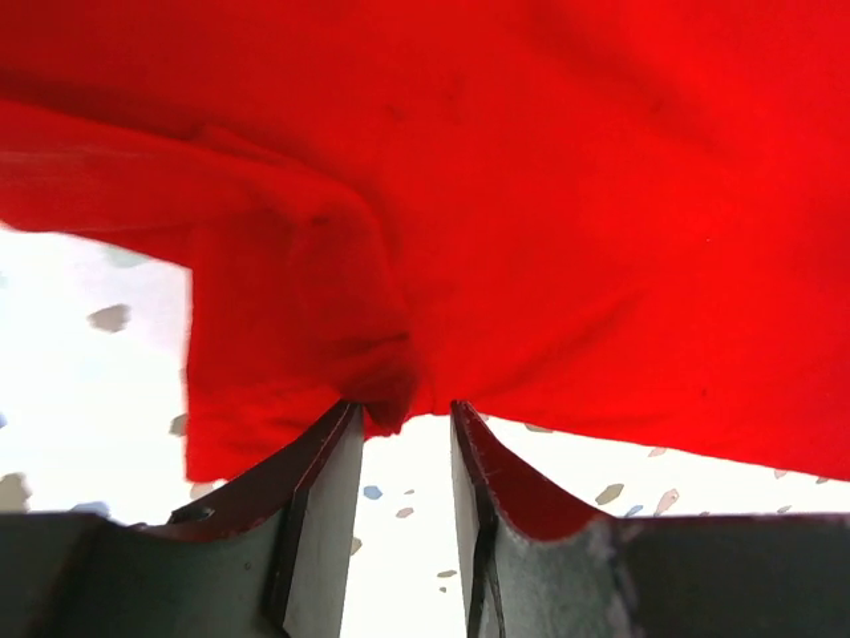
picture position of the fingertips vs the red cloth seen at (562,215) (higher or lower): lower
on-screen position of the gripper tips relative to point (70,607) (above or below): above
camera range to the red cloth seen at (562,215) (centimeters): 16.7
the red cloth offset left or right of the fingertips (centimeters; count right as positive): +5.0
